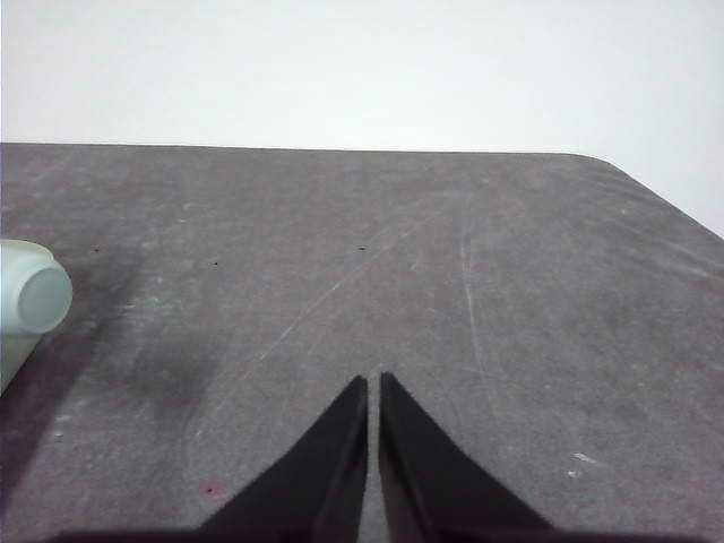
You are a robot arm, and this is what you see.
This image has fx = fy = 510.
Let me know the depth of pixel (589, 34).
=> 65.8 centimeters
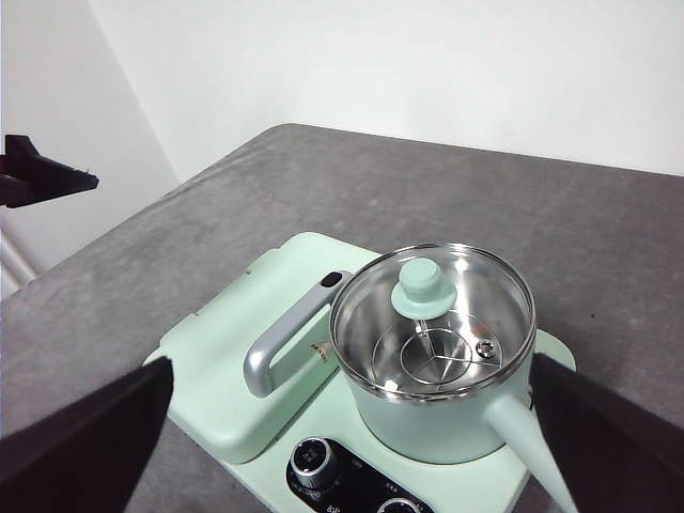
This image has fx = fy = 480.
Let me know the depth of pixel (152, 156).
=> 154.9 centimeters
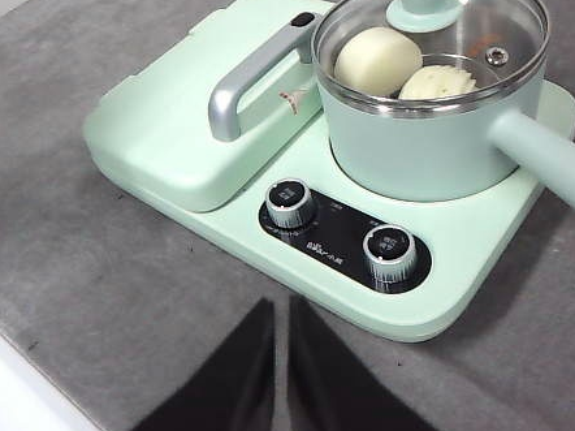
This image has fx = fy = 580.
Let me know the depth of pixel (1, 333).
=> 48.2 centimeters
